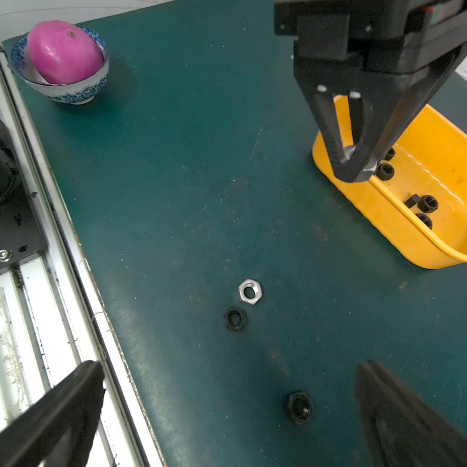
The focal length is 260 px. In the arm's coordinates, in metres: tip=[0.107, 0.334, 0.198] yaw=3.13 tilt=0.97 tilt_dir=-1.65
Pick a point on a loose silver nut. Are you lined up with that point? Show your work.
Loose silver nut: pixel (250, 291)
Spot straight below the gripper: (206, 379)
Offset right in the image ≈ 0.046 m
Offset up in the image ≈ 0.084 m
Image right, in the arm's axes = (cos(yaw), sin(yaw)) = (cos(3.13), sin(3.13)) = (-1.000, 0.012)
Image up, in the arm's axes = (-sin(yaw), cos(yaw)) = (-0.012, -1.000)
Move = offset right × image right + offset up × image up = 0.046 × (-1.000, 0.012) + 0.084 × (-0.012, -1.000) = (-0.047, -0.083) m
Goal = tip + move = (0.107, 0.334) + (-0.047, -0.083) = (0.060, 0.251) m
Length of the move = √((-0.047)² + (-0.083)²) = 0.095 m
Lined up (within 0.02 m)? 0.095 ≥ 0.02, so no
